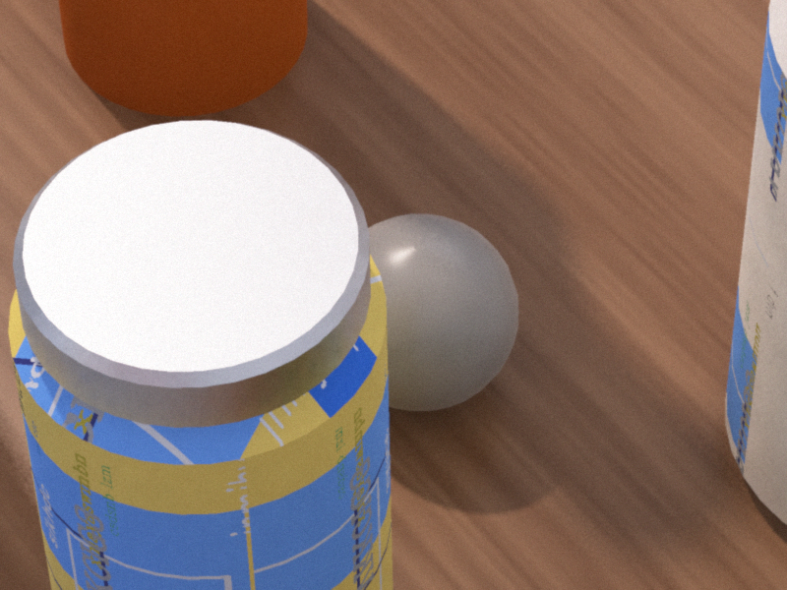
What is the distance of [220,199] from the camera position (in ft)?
1.797

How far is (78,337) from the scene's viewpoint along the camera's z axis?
527 mm

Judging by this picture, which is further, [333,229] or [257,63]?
[257,63]

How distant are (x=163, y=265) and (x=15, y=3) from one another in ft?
0.770

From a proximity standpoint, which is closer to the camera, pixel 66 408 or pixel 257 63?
pixel 66 408

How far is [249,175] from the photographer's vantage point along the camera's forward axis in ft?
1.809

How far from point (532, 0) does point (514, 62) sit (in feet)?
0.072

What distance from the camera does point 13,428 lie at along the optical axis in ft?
2.195

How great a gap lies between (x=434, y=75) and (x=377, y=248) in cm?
10.1

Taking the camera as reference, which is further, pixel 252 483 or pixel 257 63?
pixel 257 63

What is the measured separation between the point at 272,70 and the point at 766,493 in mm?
170

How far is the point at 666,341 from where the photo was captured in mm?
682

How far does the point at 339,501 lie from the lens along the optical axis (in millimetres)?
561

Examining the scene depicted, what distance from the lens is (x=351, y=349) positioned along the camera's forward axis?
21.48 inches

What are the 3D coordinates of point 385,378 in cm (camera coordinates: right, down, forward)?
(-0.2, 1.5, 56.2)

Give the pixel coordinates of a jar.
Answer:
(204, 367)

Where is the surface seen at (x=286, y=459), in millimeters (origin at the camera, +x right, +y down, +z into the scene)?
(-19, 29, 540)

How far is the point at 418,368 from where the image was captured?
0.643 m
